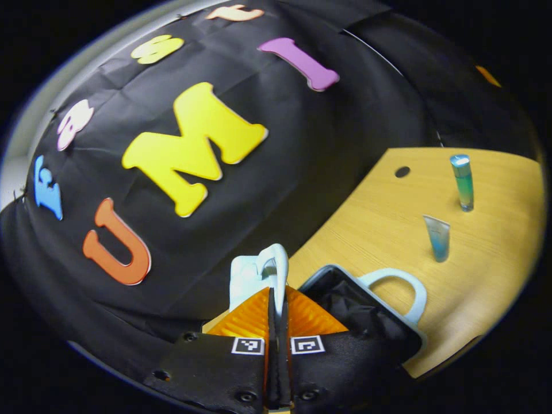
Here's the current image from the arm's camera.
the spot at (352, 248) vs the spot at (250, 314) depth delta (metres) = 0.305
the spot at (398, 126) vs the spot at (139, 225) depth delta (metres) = 0.096
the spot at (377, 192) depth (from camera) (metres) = 0.457
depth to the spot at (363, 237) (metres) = 0.394
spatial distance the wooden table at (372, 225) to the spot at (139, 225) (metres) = 0.621
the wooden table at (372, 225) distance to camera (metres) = 0.400
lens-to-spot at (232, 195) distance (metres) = 0.450
